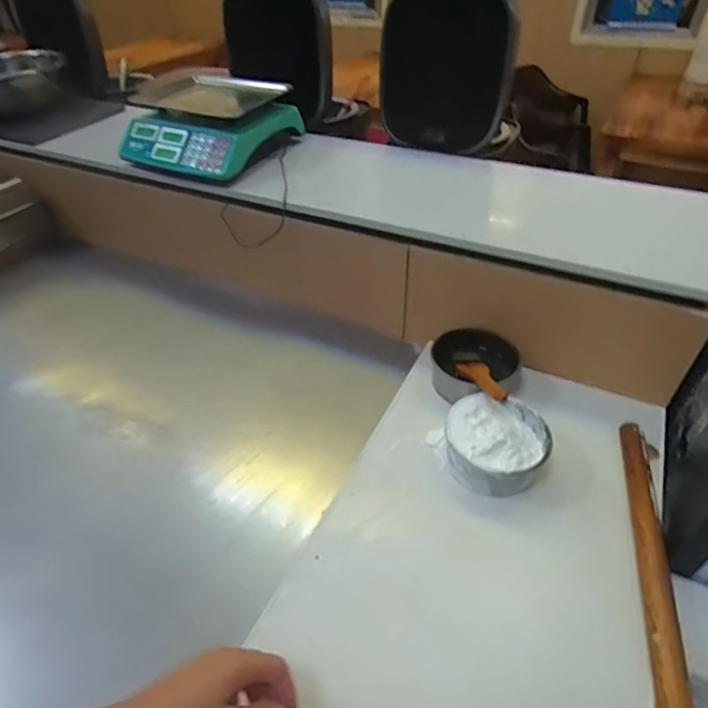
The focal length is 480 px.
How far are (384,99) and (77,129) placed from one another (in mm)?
775

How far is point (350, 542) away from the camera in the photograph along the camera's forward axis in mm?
596

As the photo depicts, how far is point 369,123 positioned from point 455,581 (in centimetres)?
119.3

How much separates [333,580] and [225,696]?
0.684 ft

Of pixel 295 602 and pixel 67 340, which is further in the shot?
pixel 67 340

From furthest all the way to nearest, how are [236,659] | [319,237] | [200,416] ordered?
[200,416] > [319,237] > [236,659]

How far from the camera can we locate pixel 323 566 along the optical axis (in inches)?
22.66

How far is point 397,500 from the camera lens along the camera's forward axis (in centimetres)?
63.2

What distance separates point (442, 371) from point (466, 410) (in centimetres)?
11.6

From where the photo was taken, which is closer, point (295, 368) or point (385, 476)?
point (385, 476)

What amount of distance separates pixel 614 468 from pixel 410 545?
0.30 meters

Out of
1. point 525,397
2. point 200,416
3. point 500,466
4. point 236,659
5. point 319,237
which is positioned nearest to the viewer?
point 236,659

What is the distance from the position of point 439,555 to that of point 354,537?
0.11 m

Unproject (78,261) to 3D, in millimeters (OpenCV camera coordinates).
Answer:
(-585, -196, 1029)

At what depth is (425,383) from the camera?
763mm

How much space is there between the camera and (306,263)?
35.97 inches

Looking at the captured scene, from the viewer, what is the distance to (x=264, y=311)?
97.7 centimetres

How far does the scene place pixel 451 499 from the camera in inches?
24.83

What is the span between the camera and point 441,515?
0.62 metres

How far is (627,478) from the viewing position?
2.115 ft

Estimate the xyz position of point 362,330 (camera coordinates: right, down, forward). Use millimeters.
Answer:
(17, -49, 1015)

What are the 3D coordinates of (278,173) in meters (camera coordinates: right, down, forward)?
(-0.141, -0.339, 0.911)

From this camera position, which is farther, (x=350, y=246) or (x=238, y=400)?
(x=238, y=400)
